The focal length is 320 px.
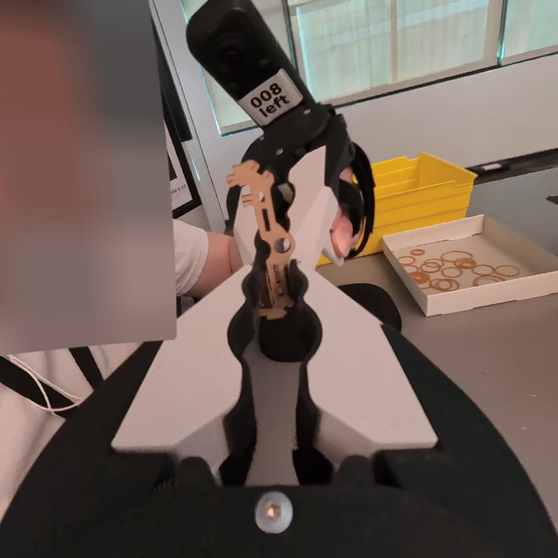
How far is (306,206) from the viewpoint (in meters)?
0.173

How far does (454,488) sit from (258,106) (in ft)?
0.813

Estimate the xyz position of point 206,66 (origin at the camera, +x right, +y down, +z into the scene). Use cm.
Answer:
(-4.5, -13.3, 20.6)

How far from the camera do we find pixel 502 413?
27.9 cm

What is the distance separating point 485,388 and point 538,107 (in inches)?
130.76

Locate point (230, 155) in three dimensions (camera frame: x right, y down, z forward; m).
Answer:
(-0.409, -1.043, 2.759)

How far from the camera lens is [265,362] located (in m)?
0.399

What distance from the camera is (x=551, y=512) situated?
8.44 inches

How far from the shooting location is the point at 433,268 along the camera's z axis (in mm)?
489

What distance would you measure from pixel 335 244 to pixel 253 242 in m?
0.054

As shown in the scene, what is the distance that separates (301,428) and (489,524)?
39mm

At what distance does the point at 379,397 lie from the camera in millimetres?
72

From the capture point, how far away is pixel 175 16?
7.578ft

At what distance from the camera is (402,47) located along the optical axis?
2481mm

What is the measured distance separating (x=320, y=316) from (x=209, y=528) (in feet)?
0.204

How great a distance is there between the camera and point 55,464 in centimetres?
5.9

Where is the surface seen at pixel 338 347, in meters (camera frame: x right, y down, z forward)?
(0.016, 0.019, 0.086)

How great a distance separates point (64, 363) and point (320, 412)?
0.325 metres
